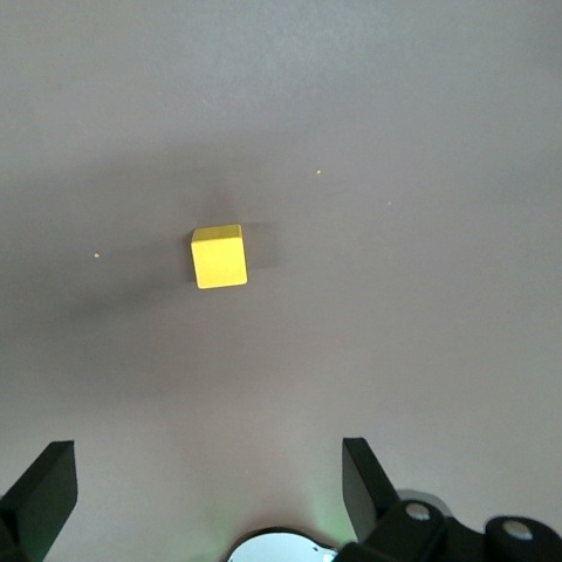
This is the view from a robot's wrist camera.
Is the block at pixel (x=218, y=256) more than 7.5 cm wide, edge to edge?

no

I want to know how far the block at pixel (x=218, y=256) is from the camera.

438 mm

